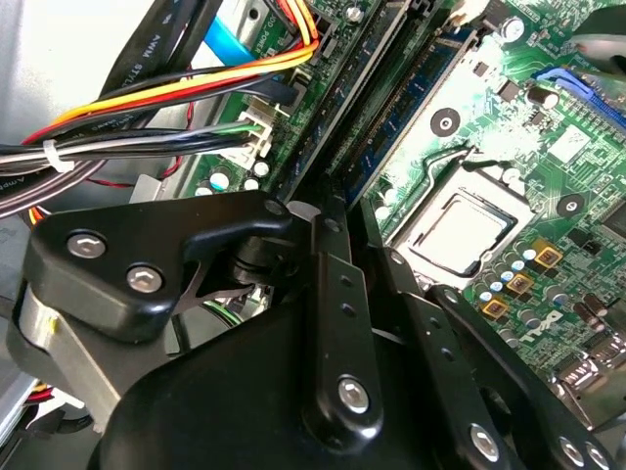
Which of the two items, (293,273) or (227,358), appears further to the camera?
(293,273)

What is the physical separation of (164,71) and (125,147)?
24mm

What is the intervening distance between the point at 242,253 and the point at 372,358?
0.05 metres

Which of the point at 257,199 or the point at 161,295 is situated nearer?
the point at 161,295

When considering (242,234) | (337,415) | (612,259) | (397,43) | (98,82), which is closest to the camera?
(337,415)

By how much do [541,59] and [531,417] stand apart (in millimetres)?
127

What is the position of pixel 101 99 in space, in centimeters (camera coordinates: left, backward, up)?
(5.6, -10.3, 3.5)

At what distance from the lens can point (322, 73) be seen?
5.67 inches

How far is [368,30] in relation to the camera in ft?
0.43

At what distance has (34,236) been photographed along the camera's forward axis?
7.0 centimetres

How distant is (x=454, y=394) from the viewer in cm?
7.7

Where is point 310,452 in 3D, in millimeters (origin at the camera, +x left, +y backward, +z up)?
(0, -61, -35)

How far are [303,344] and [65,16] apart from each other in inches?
6.36

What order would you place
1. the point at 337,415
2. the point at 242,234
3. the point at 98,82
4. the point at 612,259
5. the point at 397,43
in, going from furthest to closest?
the point at 612,259, the point at 98,82, the point at 397,43, the point at 242,234, the point at 337,415

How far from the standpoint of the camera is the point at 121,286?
0.227ft

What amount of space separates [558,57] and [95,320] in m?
0.17

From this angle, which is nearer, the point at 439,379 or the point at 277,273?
the point at 439,379

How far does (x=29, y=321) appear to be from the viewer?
7.5 cm

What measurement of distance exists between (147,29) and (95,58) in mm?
90

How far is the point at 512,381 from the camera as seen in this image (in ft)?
0.32

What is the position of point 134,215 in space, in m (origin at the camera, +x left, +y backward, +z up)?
(0.040, -0.086, 0.004)

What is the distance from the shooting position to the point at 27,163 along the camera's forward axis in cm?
10.4

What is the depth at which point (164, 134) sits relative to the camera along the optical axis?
0.11 metres
